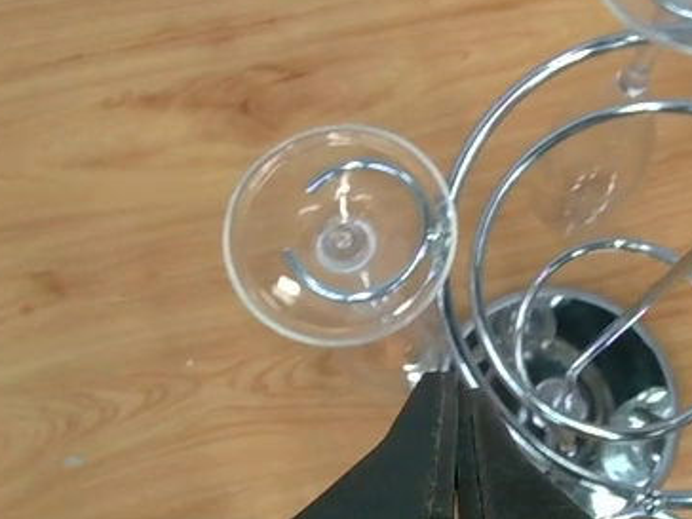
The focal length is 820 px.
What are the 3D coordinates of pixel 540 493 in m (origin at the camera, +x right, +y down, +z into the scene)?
(0.022, 0.027, 0.090)

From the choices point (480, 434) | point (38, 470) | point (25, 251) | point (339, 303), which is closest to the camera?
point (480, 434)

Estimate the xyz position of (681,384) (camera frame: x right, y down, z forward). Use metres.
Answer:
(0.197, 0.073, 0.458)

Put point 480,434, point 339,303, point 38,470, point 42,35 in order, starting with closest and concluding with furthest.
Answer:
point 480,434
point 339,303
point 38,470
point 42,35

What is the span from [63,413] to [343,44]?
0.283 meters

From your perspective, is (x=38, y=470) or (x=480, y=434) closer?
(x=480, y=434)

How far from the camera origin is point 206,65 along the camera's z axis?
1.801ft

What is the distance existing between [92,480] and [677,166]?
395 millimetres

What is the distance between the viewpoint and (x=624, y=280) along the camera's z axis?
1.577 ft

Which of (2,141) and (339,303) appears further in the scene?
(2,141)

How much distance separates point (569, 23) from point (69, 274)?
353mm

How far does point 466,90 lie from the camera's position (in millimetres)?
530

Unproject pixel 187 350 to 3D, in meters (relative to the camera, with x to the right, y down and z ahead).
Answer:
(-0.090, 0.053, 0.491)

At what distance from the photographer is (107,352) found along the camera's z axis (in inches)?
19.45

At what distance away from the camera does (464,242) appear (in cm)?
49.7

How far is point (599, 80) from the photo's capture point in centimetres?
52.5

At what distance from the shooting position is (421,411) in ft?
0.406

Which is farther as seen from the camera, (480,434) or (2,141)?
(2,141)

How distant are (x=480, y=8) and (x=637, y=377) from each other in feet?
0.871

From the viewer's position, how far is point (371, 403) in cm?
47.1

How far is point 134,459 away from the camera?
473mm

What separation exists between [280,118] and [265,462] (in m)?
0.213

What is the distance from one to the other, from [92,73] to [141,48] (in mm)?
35
